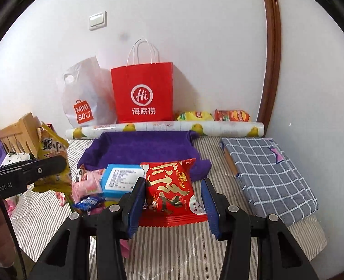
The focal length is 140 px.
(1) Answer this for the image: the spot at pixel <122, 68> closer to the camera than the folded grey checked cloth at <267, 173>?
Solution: No.
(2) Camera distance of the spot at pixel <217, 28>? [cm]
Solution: 43.3 cm.
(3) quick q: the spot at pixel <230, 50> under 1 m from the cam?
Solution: Yes.
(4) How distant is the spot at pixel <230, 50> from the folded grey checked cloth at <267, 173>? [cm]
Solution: 51.3 cm.
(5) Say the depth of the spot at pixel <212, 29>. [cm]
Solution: 43.6 cm.
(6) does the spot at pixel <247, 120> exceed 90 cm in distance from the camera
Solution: No.
